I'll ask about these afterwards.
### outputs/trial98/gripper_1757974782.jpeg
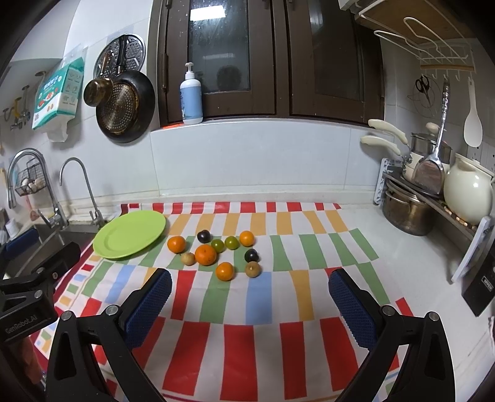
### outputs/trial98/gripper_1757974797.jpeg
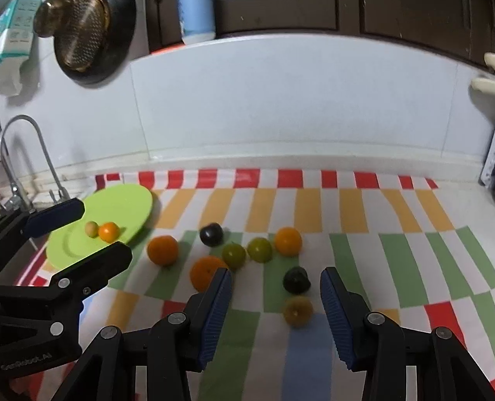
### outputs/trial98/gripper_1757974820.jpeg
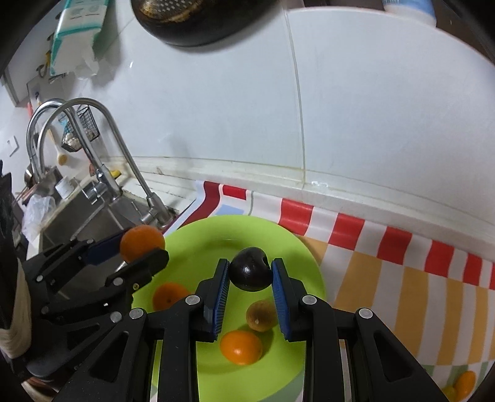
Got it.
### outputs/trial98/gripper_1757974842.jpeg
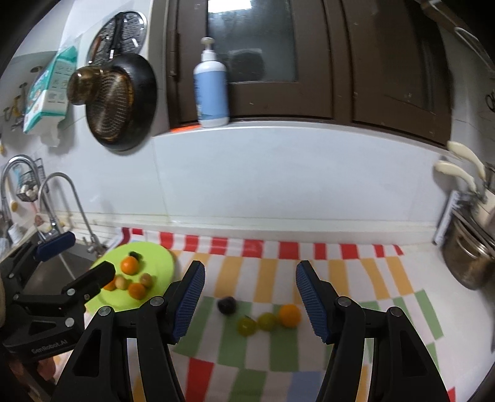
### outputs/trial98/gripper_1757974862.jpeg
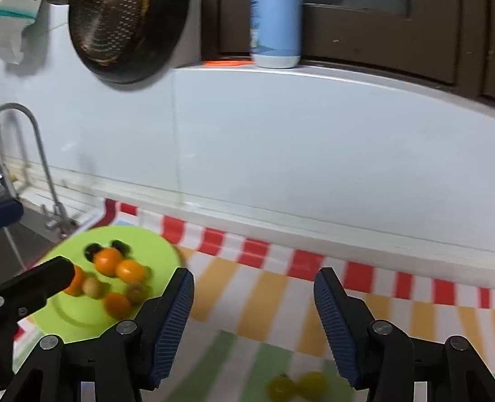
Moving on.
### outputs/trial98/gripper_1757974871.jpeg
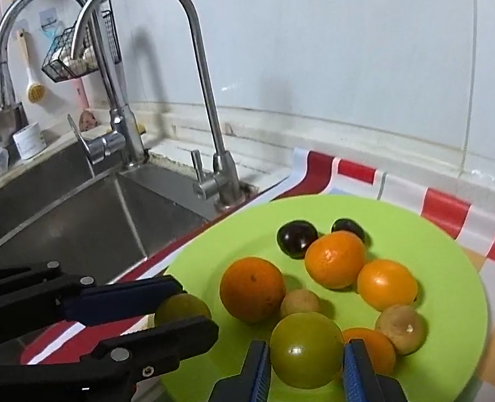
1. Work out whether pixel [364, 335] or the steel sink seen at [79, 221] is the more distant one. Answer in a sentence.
The farther one is the steel sink seen at [79, 221].
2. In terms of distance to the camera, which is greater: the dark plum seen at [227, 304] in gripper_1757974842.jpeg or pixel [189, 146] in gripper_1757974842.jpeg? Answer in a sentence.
Pixel [189, 146] in gripper_1757974842.jpeg is the more distant one.
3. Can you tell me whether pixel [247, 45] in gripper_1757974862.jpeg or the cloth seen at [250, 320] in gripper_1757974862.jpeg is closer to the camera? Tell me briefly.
The cloth seen at [250, 320] in gripper_1757974862.jpeg, it seems.
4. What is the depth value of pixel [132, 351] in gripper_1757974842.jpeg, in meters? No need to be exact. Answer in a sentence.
It's 0.19 m away.
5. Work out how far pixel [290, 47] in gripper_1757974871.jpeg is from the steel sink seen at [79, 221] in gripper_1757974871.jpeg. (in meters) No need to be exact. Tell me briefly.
Around 0.44 m, point to point.
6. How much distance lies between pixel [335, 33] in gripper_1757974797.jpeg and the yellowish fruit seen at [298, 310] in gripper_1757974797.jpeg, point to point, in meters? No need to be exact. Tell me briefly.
Just about 0.44 m.
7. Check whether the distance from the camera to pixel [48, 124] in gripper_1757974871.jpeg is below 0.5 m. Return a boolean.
false
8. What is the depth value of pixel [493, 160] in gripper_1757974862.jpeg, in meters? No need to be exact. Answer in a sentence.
I'd estimate 0.24 m.
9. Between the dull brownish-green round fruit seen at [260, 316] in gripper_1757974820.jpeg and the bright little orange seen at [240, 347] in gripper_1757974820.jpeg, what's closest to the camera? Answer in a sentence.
The bright little orange is nearer.
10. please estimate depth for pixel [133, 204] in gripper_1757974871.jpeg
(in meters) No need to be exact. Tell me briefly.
0.51 m, roughly.
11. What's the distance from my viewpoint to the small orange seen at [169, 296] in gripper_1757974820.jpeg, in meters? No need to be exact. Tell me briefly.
Estimated at 0.15 m.
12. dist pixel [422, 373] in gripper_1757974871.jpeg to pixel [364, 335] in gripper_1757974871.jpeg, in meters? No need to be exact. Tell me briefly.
Roughly 0.04 m.
